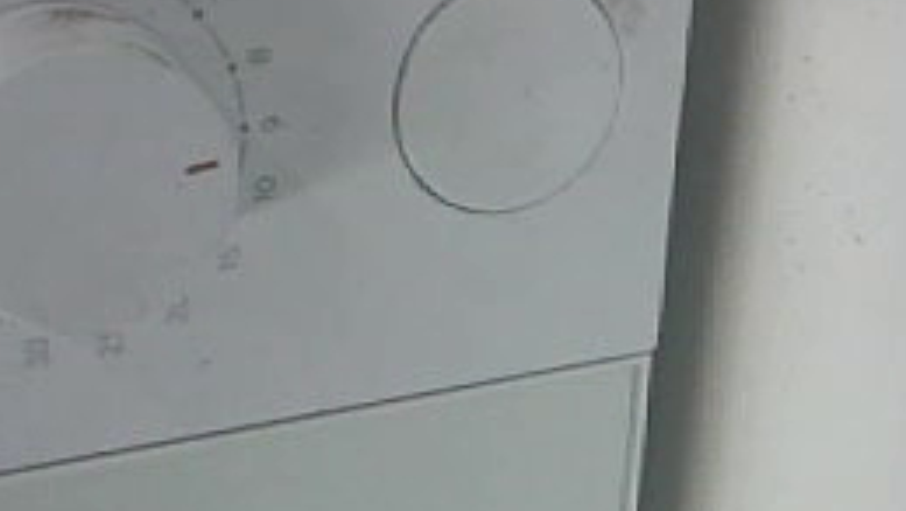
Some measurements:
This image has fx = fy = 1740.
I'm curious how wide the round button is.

3.4 cm

